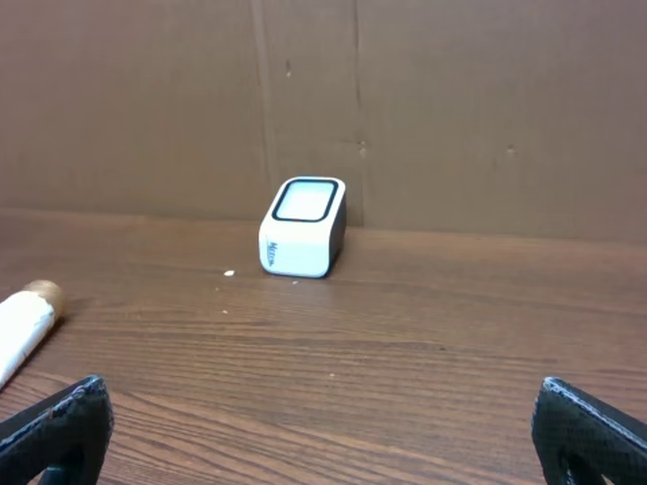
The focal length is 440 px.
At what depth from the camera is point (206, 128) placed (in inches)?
27.22

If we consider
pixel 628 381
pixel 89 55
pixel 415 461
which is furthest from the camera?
pixel 89 55

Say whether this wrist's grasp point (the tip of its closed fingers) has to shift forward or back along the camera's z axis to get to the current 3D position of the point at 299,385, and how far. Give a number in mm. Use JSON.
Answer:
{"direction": "forward", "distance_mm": 274}

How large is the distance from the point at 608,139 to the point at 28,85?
0.916 metres

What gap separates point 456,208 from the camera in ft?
2.037

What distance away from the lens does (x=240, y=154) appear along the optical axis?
2.265 feet

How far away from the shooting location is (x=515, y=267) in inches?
20.61

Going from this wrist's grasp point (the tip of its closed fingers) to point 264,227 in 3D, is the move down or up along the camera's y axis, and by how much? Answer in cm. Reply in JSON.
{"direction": "up", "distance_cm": 5.3}

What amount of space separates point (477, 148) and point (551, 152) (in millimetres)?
90

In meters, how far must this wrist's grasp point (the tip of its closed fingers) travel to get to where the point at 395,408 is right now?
0.268

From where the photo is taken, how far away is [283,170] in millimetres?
679

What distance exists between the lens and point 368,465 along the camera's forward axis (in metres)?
0.295

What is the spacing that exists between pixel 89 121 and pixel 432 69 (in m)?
0.583

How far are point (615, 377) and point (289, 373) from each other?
10.53 inches

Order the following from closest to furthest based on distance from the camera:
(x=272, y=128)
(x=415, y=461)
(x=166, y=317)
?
(x=415, y=461)
(x=166, y=317)
(x=272, y=128)

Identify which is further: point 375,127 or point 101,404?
point 375,127

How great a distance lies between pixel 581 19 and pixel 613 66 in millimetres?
66

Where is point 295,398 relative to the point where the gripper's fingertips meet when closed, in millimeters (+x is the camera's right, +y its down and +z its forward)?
(-21, 92, 261)

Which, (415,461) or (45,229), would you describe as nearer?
(415,461)

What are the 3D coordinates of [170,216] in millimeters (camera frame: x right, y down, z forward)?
(-272, -47, 774)

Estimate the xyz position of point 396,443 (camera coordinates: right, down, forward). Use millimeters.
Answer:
(52, 143, 309)

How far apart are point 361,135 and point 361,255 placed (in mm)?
173

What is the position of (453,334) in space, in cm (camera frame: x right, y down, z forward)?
(12.3, 8.8, 41.6)

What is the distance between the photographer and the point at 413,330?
427 mm

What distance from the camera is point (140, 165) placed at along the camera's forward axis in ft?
2.489

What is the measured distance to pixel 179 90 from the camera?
67.9 cm

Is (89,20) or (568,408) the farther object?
(89,20)
